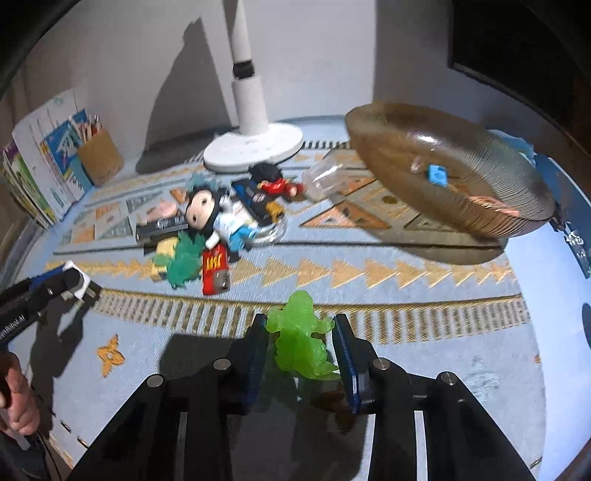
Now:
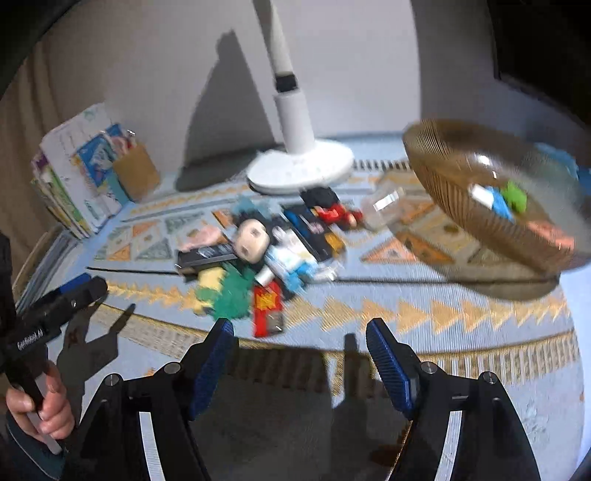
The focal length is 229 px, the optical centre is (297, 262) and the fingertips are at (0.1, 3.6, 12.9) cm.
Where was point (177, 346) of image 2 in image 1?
[137, 312]
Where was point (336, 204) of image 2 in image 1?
[281, 178]
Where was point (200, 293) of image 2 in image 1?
[157, 260]
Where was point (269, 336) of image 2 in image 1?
[216, 293]
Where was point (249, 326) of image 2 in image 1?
[200, 286]
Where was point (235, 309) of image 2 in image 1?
[185, 271]
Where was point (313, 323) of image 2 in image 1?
[255, 280]
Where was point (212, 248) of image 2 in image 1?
[168, 220]
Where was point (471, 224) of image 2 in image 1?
[412, 196]
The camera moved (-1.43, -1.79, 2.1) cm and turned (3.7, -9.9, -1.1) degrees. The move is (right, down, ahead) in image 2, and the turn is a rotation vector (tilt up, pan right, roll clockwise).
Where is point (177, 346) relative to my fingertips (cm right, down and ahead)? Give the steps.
In image 1: (137, 312)
Lens distortion: too large to triangulate
Depth by eye ~ 16.5 cm
Right of the camera ~ -10.3 cm
Down from the camera ~ 7.2 cm
From the fingertips = (right, down, depth) - fingertips = (-10.3, 7.2, 16.5) - (0.1, 3.6, 12.9) = (-10.4, 3.6, 3.6) cm
If I closed now, would that point be between the fingertips? no
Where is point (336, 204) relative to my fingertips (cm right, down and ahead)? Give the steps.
In image 1: (281, 178)
Lens distortion: too large to triangulate
Depth by eye ~ 21.6 cm
Right of the camera = (x - centre x) * depth / focal length = (336 - 297) * 21.6 / 229 = 3.7 cm
Down from the camera = (y - centre y) * depth / focal length = (204 - 262) * 21.6 / 229 = -5.5 cm
From the fingertips = (right, down, depth) - fingertips = (3.7, -5.5, 21.6) - (0.1, 3.6, 12.9) = (3.6, -9.1, 8.7) cm
If I closed now, would that point be between the fingertips? no
